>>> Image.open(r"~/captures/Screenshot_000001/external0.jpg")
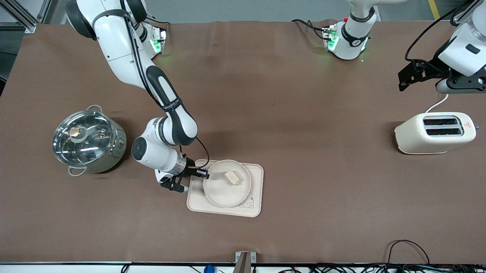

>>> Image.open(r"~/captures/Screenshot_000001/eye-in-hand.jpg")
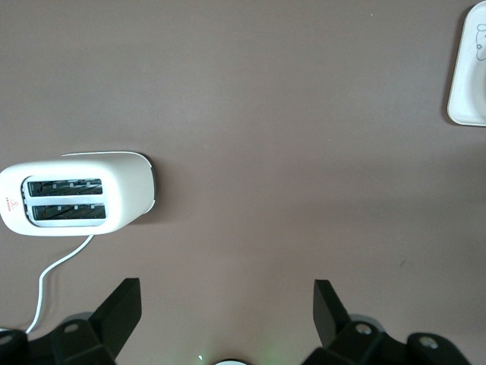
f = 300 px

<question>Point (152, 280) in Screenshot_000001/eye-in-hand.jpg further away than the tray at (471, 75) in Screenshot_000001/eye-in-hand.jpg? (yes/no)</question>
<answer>yes</answer>
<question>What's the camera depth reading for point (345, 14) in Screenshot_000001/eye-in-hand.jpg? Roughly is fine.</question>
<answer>Somewhere near 56 centimeters.</answer>
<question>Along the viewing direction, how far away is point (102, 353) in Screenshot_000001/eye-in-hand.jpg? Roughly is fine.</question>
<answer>I'd say 9 centimeters.</answer>
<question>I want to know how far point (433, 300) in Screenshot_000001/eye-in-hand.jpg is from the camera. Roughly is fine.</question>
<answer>About 65 centimeters.</answer>
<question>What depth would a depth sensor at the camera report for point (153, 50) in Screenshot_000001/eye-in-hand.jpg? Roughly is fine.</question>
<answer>Maybe 59 centimeters.</answer>
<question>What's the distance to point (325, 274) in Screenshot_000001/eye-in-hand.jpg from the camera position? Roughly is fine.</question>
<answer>It's roughly 65 centimeters from the lens.</answer>
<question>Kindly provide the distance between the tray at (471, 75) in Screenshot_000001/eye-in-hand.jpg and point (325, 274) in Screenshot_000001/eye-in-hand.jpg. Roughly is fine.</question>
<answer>About 49 centimeters.</answer>
